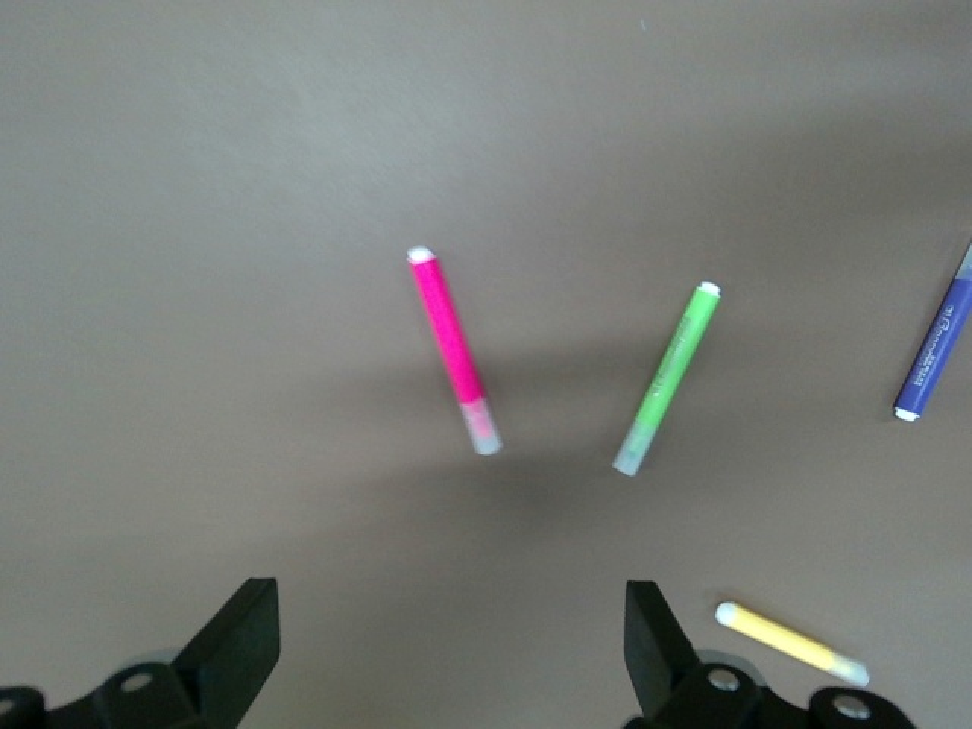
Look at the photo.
To get the pink marker at [427, 272] sliding toward the blue marker at [939, 342], which side of it do I hit, right or left, camera view?
1: right
2: left
2: left
If the image is split into two equal columns numbered 0 and 1 from the right, which holds the blue marker at [939, 342], column 1 or column 0?
1: column 0
2: column 1
1: column 0
